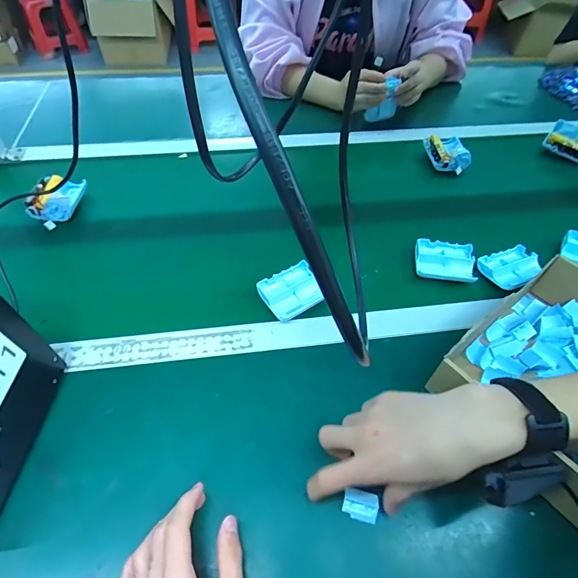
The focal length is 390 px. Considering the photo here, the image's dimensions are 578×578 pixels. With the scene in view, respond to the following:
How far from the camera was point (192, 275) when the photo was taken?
0.664 meters

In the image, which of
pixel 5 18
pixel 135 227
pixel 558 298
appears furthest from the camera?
pixel 5 18

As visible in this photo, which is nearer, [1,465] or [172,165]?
[1,465]

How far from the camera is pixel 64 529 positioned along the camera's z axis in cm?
35.2

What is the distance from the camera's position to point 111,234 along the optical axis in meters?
0.658

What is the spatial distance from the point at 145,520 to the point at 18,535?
0.108m

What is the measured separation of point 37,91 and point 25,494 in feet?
2.681

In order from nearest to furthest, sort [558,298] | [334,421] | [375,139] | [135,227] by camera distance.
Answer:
[334,421] → [558,298] → [135,227] → [375,139]

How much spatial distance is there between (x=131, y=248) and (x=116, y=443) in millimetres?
356

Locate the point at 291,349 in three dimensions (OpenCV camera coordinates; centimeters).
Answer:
(0.3, 7.4, 47.1)

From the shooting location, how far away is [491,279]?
534 millimetres

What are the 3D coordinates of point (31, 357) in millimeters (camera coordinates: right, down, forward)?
(-257, 68, 384)

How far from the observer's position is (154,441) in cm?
41.1

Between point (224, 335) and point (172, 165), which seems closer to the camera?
point (224, 335)

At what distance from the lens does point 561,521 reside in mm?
364

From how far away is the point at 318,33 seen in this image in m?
0.846

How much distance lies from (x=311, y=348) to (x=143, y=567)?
262 mm

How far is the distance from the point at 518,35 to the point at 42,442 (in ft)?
9.413

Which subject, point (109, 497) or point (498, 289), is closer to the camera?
point (109, 497)

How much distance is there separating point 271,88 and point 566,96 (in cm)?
65.5

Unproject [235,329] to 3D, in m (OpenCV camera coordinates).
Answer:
(-0.068, 0.051, 0.489)

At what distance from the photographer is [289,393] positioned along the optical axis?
0.460 m

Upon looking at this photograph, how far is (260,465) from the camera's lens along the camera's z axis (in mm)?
427
